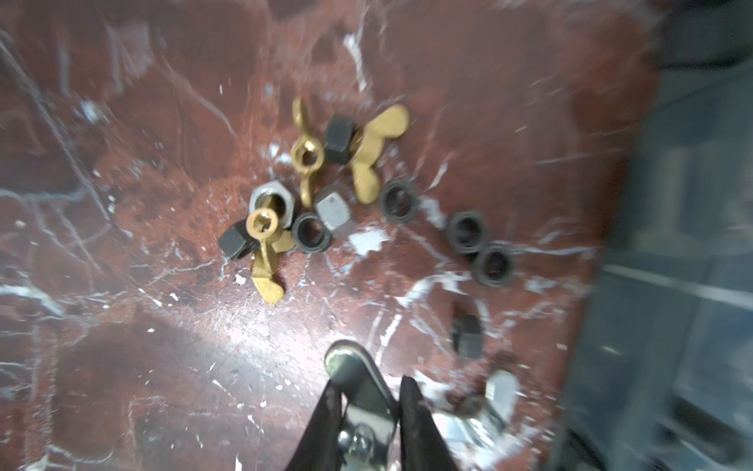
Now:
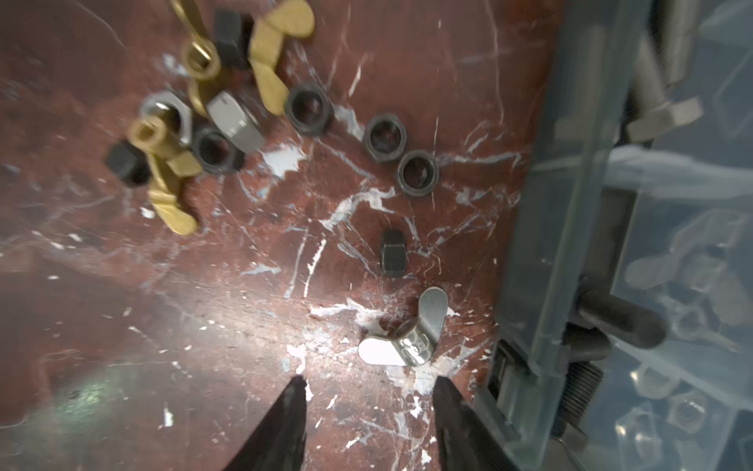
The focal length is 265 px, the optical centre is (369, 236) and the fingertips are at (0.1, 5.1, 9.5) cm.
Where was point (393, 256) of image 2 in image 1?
[475, 346]
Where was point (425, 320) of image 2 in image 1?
[494, 404]
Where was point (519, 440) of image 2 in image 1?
out of view
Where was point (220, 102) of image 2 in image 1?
[327, 201]
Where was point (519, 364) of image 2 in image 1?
[596, 465]
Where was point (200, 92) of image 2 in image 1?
[310, 189]
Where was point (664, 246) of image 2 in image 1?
[729, 357]
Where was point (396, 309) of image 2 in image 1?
[462, 384]
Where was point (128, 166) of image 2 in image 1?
[239, 249]
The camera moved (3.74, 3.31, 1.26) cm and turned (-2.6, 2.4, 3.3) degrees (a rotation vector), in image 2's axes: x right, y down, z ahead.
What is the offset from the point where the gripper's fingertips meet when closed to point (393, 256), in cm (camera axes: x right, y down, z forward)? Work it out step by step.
Same point in image 1: (475, 346)
Lens distortion: small
Without the rotation = (475, 346) rotated by (2.6, -2.4, -3.3) degrees = (466, 325)
Shift in x = 466 - 393 = 73 px
Pixels from centre = 466 - 369 = 97 px
Depth = (focal length * move right - pixels from centre * move ahead) / shift = (265 * 3.74 - 97 * 1.26) / 73 = (991.1 - 122.22) / 73 = 868.88 / 73 = 11.9 cm
Right of the camera = (x - centre x) * depth / focal length = (393 - 369) * 11.9 / 265 = 1.1 cm
Down from the camera = (y - centre y) * depth / focal length = (256 - 236) * 11.9 / 265 = 0.9 cm
From the fingertips = (right, down, depth) - fingertips = (1.1, 0.9, 11.9) - (0.1, 5.1, 9.5) = (1.0, -4.2, 2.4) cm
Between the fingers? no
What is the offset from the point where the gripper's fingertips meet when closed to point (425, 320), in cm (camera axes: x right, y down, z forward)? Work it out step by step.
Same point in image 1: (494, 404)
Lens distortion: small
Without the rotation = (494, 404) rotated by (2.6, -2.4, -3.3) degrees = (486, 378)
Shift in x = 486 - 425 = 61 px
Pixels from centre = 486 - 369 = 117 px
Depth = (focal length * move right - pixels from centre * move ahead) / shift = (265 * 3.74 - 117 * 1.26) / 61 = (991.1 - 147.42) / 61 = 843.68 / 61 = 13.8 cm
Right of the camera ~ 2.9 cm
Down from the camera ~ 4.1 cm
From the fingertips = (right, down, depth) - fingertips = (2.9, 4.1, 13.8) - (0.1, 5.1, 9.5) = (2.8, -1.0, 4.3) cm
Between the fingers? no
